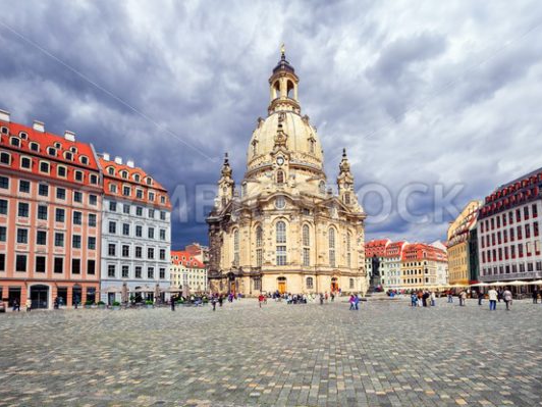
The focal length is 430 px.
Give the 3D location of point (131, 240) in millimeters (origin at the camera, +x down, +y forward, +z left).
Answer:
(5191, 61170, 19667)

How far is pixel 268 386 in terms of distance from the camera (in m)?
9.11

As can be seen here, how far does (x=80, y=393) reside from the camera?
8782 mm

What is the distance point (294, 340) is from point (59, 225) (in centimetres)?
4543

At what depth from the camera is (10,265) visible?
4822 centimetres

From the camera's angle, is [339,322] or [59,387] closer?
[59,387]

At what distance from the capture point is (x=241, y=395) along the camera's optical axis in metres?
8.45

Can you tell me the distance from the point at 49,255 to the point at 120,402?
49.6 metres

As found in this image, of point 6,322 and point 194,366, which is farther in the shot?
point 6,322

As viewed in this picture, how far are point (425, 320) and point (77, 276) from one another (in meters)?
44.3

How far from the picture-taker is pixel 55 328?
2273 cm

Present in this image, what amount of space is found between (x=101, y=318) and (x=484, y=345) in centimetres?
2552

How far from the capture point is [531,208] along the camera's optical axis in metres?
70.1

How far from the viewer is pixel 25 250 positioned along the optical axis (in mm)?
49658

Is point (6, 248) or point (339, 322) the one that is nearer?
point (339, 322)

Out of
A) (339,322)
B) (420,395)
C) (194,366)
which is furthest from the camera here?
(339,322)

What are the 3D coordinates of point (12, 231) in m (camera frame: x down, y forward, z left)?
(3.10, 48.79, 29.11)

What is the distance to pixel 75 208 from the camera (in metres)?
55.0

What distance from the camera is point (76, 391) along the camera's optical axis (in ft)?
29.4

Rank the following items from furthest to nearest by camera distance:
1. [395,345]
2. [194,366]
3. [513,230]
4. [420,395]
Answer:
[513,230] > [395,345] > [194,366] > [420,395]

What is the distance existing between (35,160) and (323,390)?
5272cm

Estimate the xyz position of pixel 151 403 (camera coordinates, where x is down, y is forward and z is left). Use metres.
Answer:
(3.69, 7.99, 2.21)

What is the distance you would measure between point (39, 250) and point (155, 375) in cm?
4729
